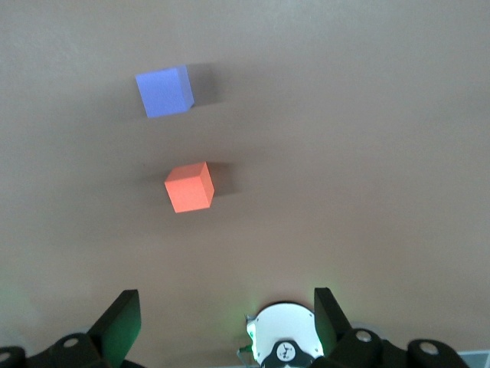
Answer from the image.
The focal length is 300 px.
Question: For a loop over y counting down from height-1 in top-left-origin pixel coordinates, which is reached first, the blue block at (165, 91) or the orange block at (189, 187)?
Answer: the orange block

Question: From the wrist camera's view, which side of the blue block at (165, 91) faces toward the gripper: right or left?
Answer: right

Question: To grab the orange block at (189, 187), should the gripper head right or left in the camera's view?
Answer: left

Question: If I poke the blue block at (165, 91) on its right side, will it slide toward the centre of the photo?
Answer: no

